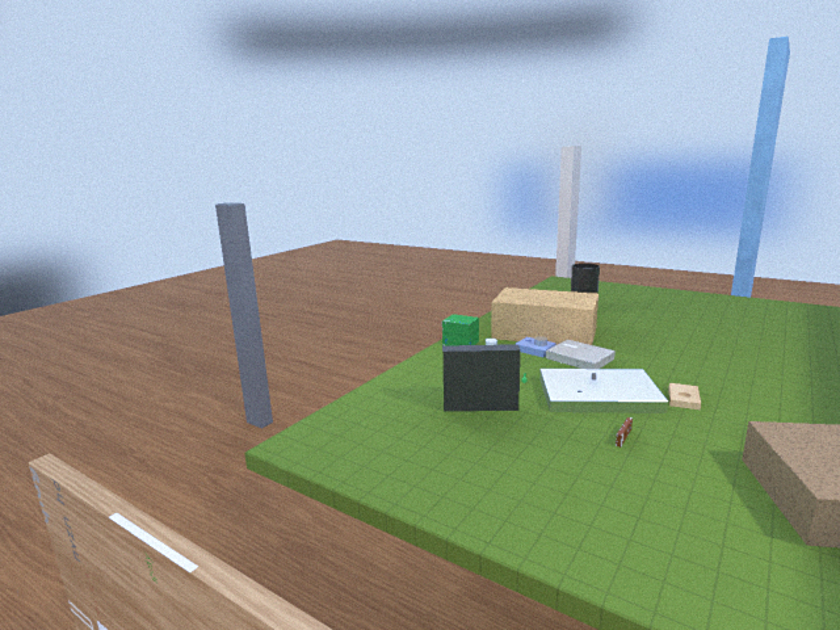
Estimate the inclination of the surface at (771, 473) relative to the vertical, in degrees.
0
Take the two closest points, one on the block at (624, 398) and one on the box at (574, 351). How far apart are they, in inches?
1.3
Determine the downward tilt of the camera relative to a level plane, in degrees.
18
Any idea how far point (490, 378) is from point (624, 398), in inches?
8.3
